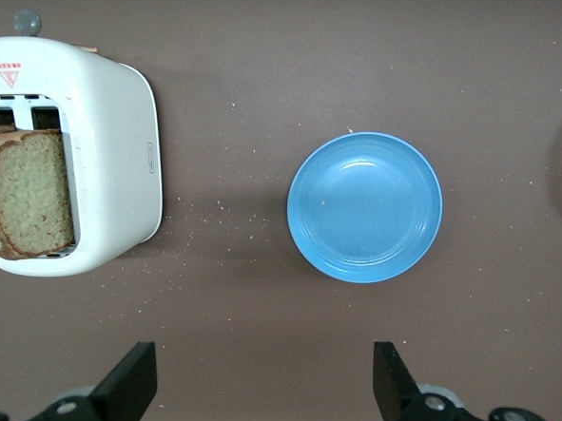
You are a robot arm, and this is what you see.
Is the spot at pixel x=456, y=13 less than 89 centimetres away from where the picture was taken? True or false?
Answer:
true
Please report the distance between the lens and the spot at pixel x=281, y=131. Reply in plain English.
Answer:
It's 48.2 centimetres away.
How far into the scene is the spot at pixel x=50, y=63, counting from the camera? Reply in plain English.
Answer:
Somewhere near 32.0 centimetres.
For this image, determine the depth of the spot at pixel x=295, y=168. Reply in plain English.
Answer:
It's about 49.1 centimetres away.
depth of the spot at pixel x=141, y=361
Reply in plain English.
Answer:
Around 13.5 centimetres.
